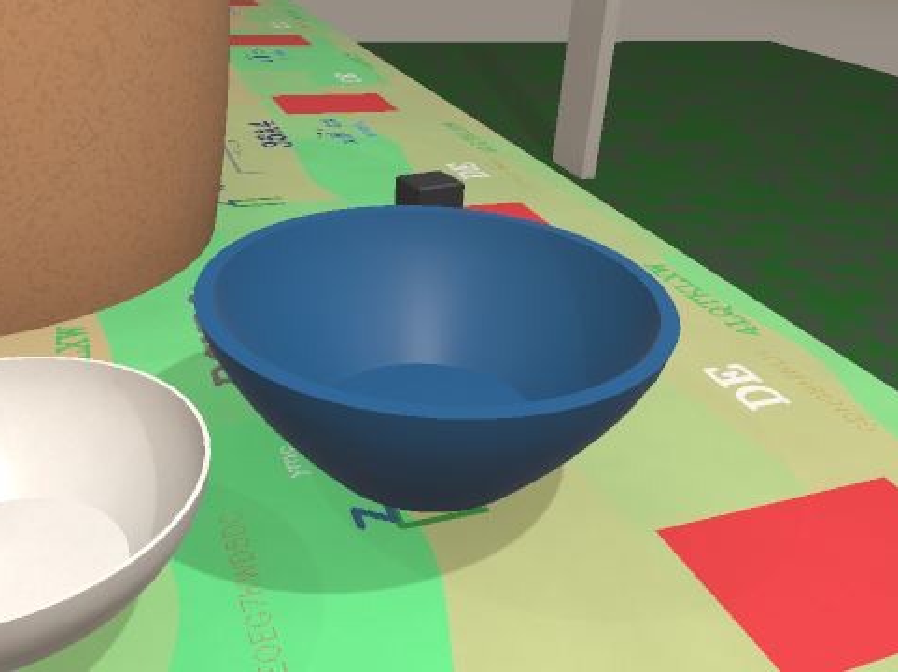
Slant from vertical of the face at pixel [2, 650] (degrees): 22°
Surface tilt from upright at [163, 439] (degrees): 28°
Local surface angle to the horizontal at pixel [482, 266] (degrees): 62°
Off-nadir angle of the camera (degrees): 62°
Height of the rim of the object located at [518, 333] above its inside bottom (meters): 0.043 m
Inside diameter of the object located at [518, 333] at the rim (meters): 0.118 m
